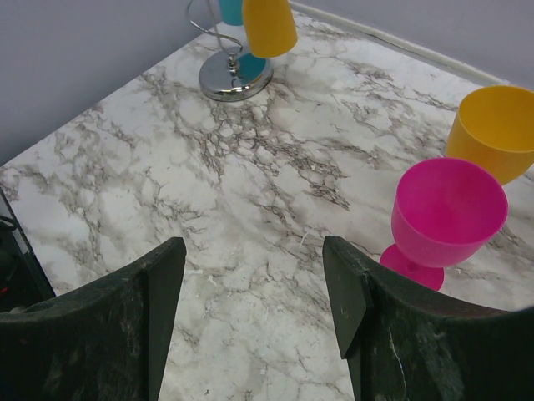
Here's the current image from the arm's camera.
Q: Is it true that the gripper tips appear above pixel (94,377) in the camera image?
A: Yes.
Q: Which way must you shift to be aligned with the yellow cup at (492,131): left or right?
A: I'm going with right.
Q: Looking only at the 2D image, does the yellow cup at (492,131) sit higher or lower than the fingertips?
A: The yellow cup at (492,131) is higher in the 2D image.
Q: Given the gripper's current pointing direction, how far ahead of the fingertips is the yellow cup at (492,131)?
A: 182 millimetres along the approach axis.
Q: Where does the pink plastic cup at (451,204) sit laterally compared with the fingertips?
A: Roughly 183 millimetres to the right for the pink plastic cup at (451,204).
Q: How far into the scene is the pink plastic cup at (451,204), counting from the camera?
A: Looks like 311 millimetres.
